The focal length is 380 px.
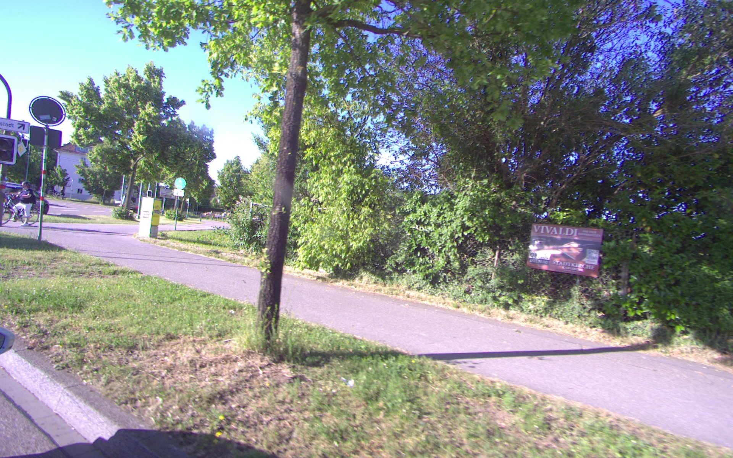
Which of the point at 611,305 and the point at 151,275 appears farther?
the point at 151,275

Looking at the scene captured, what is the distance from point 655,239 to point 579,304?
1.58 m

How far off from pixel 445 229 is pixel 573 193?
2.61 metres

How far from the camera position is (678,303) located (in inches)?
239

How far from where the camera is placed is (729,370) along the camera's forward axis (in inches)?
208

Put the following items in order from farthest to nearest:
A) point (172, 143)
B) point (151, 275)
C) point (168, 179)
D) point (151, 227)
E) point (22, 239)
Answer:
point (168, 179)
point (172, 143)
point (151, 227)
point (22, 239)
point (151, 275)

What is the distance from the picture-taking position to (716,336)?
229 inches

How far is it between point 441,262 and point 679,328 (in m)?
4.04

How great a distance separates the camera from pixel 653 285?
626 centimetres

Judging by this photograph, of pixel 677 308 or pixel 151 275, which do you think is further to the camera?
pixel 151 275

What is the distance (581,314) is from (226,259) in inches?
356

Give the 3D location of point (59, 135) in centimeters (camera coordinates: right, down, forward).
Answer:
(-769, -248, 939)

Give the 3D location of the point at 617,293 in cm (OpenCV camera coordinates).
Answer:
(434, 91, 657)

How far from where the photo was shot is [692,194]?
21.6ft

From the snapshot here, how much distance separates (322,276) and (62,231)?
11894mm

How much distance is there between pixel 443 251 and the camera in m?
8.08

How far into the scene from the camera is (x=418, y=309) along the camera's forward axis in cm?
705

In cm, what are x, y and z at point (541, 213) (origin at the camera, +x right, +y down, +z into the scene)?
(354, -51, 772)

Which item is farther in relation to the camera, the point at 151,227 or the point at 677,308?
the point at 151,227

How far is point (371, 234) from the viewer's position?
8.20m

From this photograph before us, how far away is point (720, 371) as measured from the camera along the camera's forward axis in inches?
205

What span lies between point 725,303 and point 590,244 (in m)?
1.97

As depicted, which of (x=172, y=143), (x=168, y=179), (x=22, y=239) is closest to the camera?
(x=22, y=239)
